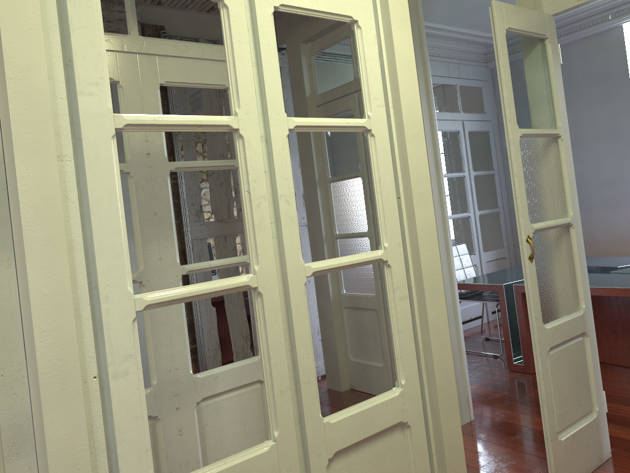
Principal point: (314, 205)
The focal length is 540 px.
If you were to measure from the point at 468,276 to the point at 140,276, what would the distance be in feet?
11.9

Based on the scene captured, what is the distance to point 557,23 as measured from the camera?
18.0ft

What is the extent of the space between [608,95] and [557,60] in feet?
10.2

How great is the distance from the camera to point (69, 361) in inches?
45.3

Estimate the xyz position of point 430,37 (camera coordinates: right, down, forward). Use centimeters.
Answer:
(117, -171, 552)

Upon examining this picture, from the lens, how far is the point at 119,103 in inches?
86.0

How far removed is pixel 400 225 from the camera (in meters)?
1.87

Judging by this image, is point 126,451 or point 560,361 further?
point 560,361

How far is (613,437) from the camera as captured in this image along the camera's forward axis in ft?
9.36

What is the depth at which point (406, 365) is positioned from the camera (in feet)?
5.93

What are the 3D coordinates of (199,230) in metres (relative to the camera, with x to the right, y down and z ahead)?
(-0.85, 0.18, 3.98)

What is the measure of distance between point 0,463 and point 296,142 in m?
3.23

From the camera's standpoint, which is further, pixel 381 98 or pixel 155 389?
pixel 155 389

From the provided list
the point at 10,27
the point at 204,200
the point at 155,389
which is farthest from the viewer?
the point at 204,200

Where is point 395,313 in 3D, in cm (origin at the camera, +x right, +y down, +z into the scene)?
(27, 35, 180)

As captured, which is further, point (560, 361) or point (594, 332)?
point (594, 332)

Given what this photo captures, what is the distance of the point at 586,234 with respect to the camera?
556cm

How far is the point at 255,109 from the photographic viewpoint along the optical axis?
1536 mm

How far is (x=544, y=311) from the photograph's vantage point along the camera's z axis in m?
2.44

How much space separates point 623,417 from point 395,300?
7.00ft

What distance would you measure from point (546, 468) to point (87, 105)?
2601mm

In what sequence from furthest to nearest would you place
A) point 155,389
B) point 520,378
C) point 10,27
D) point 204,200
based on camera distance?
point 204,200, point 520,378, point 155,389, point 10,27

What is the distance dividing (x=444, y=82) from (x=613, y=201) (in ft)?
6.70
